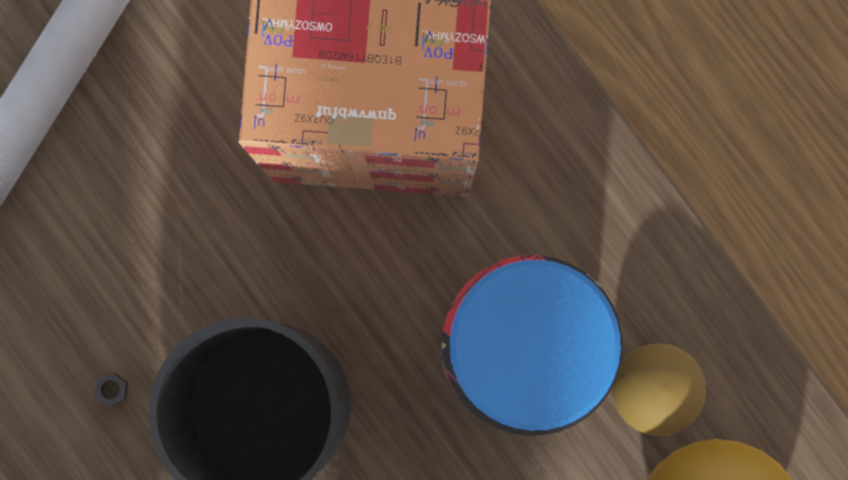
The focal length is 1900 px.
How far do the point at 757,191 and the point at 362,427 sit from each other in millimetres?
723

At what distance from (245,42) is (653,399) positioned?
0.787ft

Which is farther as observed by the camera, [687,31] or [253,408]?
[687,31]

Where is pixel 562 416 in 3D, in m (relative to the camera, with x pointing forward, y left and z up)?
(0.694, -0.050, -0.064)

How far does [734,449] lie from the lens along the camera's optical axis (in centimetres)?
79.2

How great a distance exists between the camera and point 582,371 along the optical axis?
0.695 meters

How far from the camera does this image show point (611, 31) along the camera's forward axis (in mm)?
1499

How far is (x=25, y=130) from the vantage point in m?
0.824

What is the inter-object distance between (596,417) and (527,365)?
15.3 cm

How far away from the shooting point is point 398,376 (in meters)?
0.841

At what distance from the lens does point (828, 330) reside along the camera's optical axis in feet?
4.870

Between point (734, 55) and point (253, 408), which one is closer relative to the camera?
point (253, 408)

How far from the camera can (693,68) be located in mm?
1497

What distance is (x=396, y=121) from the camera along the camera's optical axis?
2.267ft

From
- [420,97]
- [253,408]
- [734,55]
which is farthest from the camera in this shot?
[734,55]

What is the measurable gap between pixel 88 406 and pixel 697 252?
27.8 cm

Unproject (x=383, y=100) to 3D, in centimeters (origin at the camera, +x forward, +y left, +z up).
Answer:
(69.1, 1.5, 5.1)
